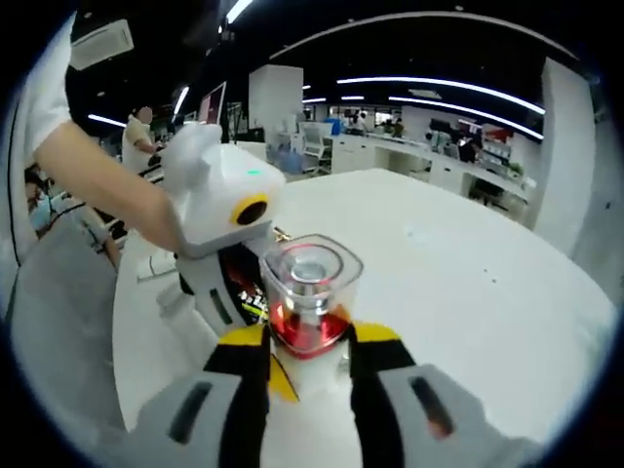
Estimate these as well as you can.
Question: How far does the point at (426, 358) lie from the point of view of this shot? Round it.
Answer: 0.18 metres

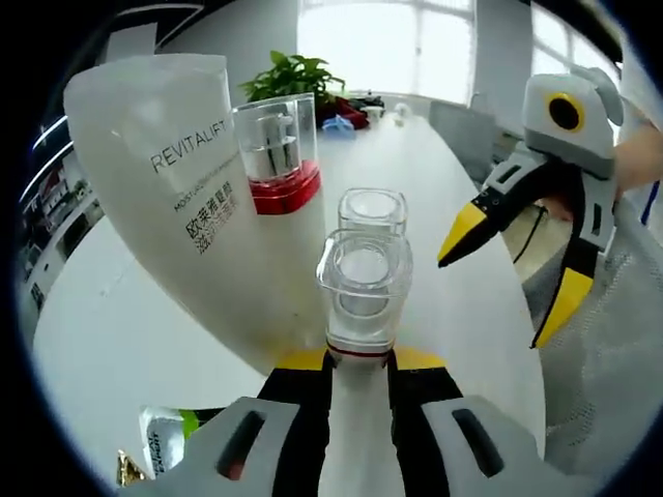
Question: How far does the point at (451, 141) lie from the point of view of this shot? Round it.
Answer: 1.15 metres

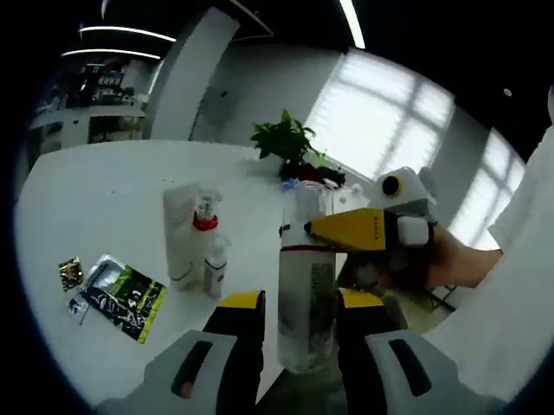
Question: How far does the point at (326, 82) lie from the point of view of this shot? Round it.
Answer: 1.96 metres

